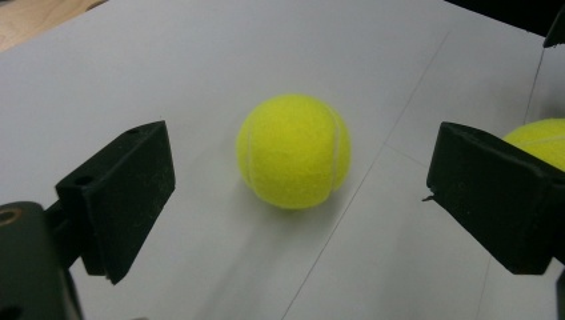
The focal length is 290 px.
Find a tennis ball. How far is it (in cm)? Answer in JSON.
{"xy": [293, 144], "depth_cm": 13.9}
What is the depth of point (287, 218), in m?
0.18
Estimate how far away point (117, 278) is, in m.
0.07
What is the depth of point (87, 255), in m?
0.06
